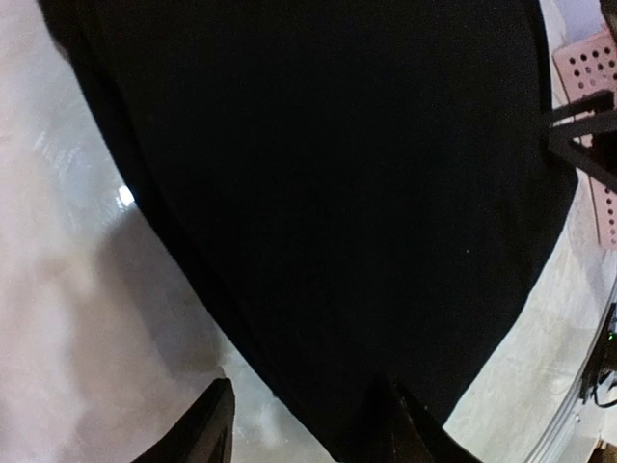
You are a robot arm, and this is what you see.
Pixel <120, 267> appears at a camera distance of 8.8 cm.
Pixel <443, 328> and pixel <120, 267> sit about 14.2 cm from each other.
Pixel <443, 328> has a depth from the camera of 14.7 cm.
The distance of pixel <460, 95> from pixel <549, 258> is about 16.9 cm.
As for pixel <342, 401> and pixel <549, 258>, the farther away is pixel <549, 258>.
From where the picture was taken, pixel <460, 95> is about 15.8 cm away.
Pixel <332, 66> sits 11.7 cm from the camera.
